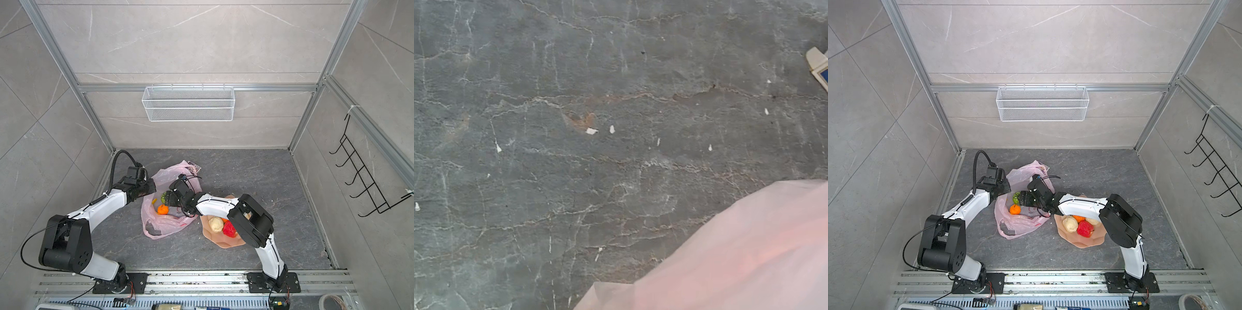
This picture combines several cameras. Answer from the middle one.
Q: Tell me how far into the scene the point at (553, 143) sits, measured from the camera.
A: approx. 19.6 cm
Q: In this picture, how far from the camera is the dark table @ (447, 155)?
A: approx. 18.5 cm
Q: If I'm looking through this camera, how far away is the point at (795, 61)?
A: approx. 24.2 cm
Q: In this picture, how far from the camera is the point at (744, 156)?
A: approx. 21.6 cm
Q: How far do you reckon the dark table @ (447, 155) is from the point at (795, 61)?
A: approx. 26.6 cm
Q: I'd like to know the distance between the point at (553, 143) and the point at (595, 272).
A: approx. 8.2 cm
